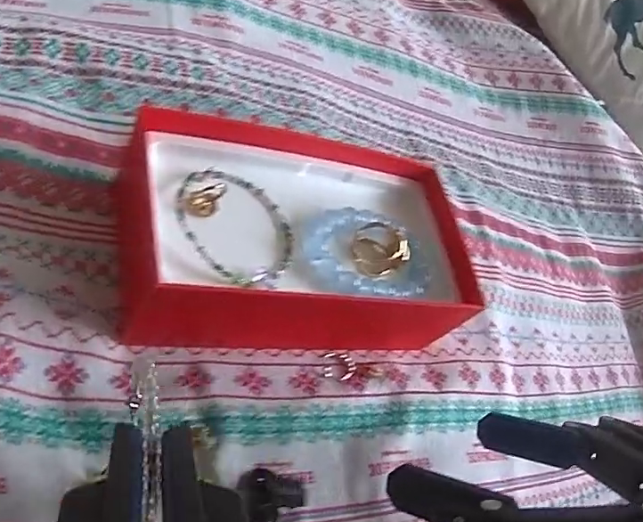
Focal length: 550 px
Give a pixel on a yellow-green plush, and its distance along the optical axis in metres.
not visible
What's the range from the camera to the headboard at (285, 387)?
not in the image
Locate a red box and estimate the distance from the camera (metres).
(297, 322), 0.243 metres
